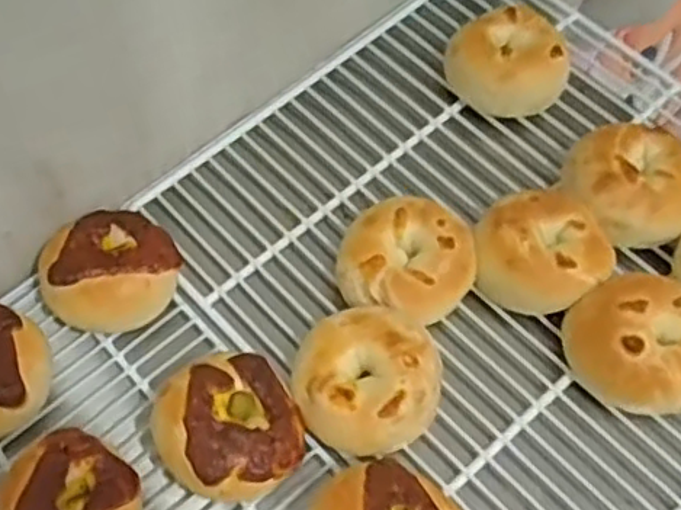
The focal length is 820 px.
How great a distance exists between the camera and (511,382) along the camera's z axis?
2.182 ft

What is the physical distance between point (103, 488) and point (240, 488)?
9.5cm

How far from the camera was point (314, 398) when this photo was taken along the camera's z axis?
0.601m

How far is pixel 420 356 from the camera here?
613 mm

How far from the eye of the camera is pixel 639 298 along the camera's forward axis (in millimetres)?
654

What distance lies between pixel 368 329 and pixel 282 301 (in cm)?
9.3

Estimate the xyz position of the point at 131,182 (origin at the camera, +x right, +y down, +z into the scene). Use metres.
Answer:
(-0.174, -0.060, 0.669)

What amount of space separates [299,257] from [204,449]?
202 mm

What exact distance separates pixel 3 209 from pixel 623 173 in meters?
0.479

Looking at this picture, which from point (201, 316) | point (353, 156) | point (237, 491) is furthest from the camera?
point (353, 156)

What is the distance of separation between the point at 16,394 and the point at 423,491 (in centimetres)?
29.7

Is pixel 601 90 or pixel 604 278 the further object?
pixel 601 90

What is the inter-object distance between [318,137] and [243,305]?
17.7 centimetres

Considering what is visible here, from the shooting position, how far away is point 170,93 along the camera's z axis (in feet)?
2.074

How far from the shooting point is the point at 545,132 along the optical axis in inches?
30.68

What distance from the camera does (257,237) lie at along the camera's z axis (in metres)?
0.706

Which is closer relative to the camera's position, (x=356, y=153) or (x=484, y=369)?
(x=484, y=369)

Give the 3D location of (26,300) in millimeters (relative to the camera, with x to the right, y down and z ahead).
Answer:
(-262, 37, 656)

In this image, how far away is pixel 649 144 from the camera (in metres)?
0.713

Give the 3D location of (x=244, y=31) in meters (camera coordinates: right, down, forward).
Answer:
(-0.081, -0.182, 0.684)

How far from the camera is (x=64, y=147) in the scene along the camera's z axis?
56.7 cm

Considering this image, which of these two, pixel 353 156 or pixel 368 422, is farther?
pixel 353 156

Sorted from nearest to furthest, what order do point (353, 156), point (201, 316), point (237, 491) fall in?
point (237, 491) → point (201, 316) → point (353, 156)
